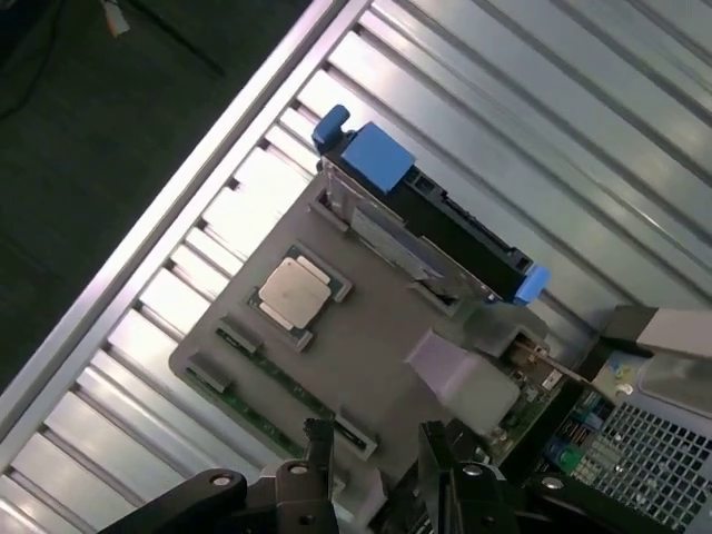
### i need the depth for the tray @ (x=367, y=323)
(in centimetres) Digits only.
33.3

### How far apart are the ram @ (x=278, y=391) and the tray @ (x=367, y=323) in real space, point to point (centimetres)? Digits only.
8.4

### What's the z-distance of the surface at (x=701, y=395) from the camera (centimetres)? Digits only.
24.7

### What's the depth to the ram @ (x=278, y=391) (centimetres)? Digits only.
33.0

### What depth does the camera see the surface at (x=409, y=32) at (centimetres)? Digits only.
35.1

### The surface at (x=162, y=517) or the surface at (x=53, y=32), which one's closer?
surface at (x=162, y=517)

